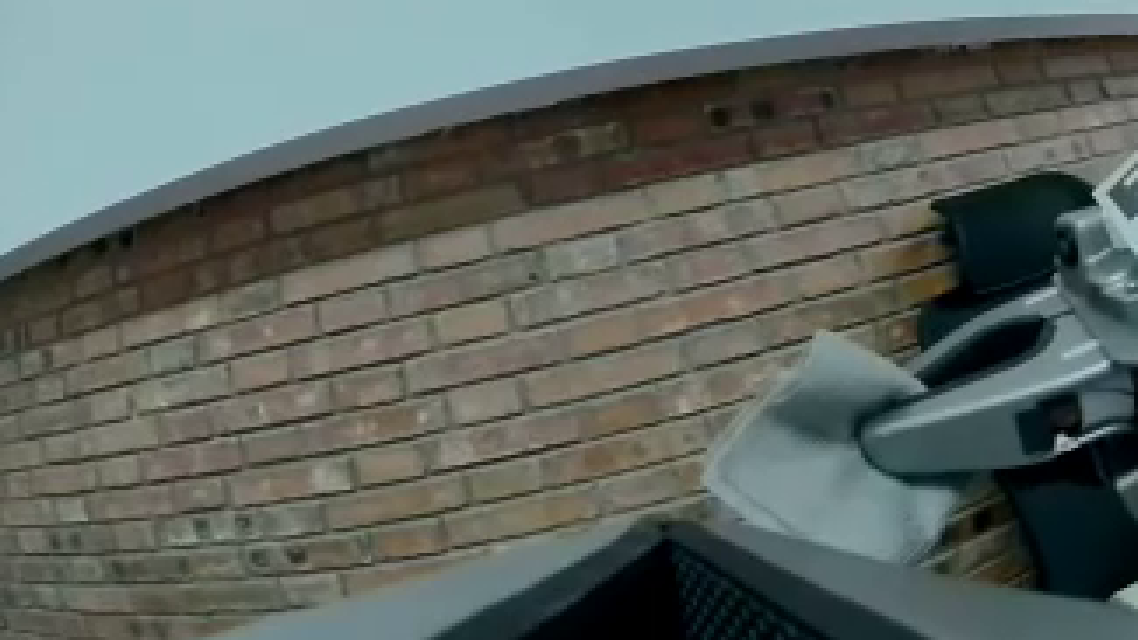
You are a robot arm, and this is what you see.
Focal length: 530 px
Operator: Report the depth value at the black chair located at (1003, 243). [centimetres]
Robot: 68
